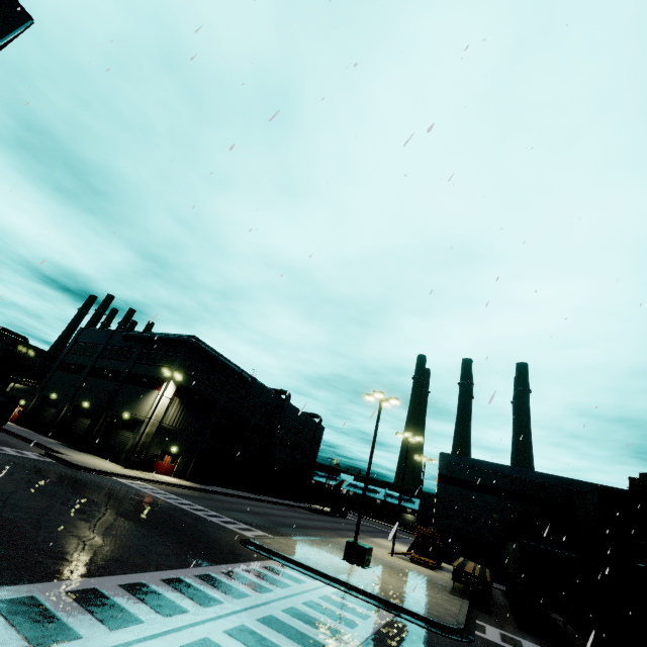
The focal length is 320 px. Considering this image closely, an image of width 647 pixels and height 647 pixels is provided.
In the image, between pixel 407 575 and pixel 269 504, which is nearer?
pixel 407 575

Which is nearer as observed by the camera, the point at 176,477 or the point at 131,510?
the point at 131,510

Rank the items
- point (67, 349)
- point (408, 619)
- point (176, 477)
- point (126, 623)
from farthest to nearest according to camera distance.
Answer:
1. point (67, 349)
2. point (176, 477)
3. point (408, 619)
4. point (126, 623)

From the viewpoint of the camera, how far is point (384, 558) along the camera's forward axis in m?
24.4

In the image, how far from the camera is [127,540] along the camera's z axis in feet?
39.2

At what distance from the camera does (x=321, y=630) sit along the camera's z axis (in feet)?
30.6

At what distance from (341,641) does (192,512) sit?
15694 millimetres

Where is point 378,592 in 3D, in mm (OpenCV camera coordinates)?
(2402, 11744, 14102)

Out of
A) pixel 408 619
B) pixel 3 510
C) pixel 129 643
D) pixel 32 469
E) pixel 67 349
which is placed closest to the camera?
pixel 129 643

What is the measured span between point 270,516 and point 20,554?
2629cm

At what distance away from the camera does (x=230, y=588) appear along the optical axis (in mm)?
10328

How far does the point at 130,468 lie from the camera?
31.9m

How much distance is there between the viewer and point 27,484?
1548 centimetres

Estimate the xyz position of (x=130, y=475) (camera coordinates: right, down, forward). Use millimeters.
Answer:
(-16278, 12860, 27344)

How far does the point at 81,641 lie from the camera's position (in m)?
5.82

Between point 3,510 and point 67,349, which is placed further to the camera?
point 67,349

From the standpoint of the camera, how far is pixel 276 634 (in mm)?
8266

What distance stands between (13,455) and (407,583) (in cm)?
2663

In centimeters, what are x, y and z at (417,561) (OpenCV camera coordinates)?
(764, 1944, 2642)

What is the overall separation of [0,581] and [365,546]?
56.1ft

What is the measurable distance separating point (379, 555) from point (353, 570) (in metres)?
10.1

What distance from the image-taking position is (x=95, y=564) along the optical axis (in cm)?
910

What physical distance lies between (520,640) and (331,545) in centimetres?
1190
